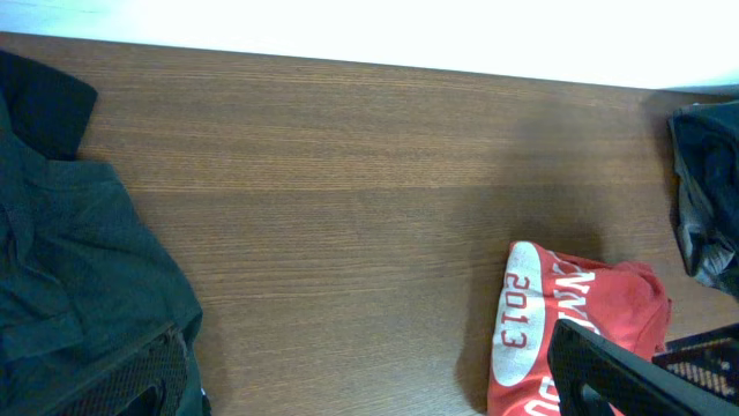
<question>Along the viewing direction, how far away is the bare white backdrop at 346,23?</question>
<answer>364mm</answer>
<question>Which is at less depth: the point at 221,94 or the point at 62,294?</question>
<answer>The point at 62,294</answer>
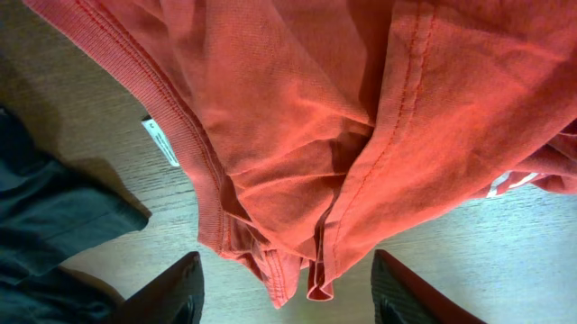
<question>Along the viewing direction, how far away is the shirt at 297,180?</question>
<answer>148mm</answer>
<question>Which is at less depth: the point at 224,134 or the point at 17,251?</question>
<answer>The point at 224,134</answer>
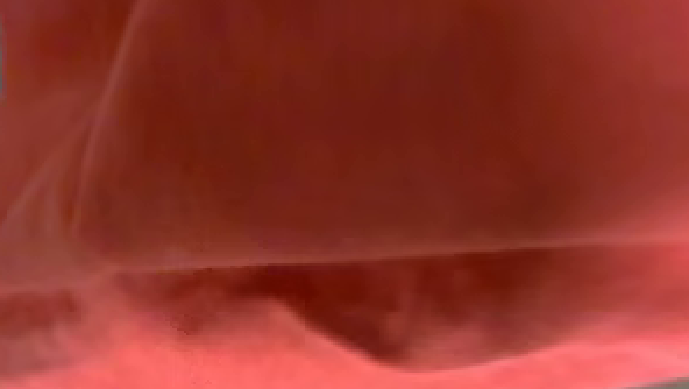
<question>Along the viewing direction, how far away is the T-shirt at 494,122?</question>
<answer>104mm</answer>
